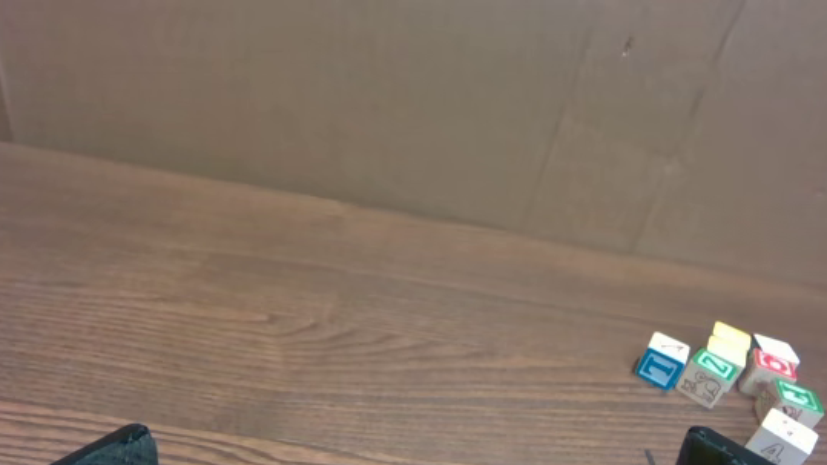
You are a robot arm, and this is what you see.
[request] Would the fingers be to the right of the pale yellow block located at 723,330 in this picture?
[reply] no
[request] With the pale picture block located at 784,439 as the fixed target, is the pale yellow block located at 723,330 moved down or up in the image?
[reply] down
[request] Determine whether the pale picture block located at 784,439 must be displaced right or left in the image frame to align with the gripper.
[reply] left
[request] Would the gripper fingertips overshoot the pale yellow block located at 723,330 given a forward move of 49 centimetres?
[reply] yes
